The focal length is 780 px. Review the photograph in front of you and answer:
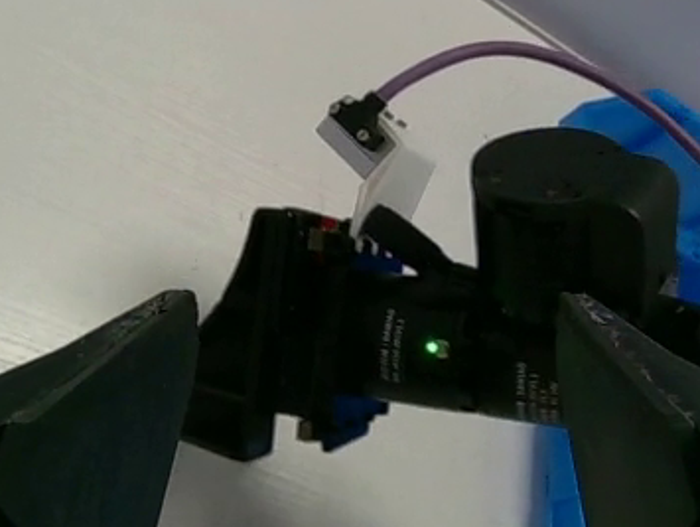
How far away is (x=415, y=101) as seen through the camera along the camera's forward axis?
2.125 ft

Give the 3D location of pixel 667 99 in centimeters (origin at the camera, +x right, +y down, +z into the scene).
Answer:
(27.4, -14.1, 64.4)

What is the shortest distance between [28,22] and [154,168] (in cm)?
12.3

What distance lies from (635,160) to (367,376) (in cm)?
13.6

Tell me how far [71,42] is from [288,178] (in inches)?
6.59

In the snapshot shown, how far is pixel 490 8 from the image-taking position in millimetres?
751

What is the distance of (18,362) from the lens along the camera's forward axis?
422 millimetres

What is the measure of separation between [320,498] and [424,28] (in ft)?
1.40

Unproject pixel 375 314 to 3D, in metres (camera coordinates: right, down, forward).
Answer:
(0.011, 0.020, 0.314)

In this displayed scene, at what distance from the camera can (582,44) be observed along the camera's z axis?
0.82 metres

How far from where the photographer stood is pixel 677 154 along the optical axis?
0.69m

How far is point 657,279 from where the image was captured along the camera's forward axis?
26.3 centimetres

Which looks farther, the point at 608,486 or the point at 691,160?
the point at 691,160

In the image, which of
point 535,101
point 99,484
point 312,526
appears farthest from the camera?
point 535,101

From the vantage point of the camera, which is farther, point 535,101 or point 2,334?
point 535,101

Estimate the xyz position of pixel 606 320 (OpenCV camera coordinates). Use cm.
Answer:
(4.1, 0.9, 12.3)

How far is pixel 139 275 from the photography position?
472mm

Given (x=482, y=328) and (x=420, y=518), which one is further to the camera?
(x=420, y=518)

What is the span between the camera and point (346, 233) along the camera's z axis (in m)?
0.33

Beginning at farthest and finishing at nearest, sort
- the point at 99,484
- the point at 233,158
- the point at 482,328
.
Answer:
the point at 233,158
the point at 482,328
the point at 99,484

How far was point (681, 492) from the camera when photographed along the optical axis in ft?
0.27

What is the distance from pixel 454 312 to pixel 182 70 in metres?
0.33

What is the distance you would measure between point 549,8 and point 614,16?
6.8cm
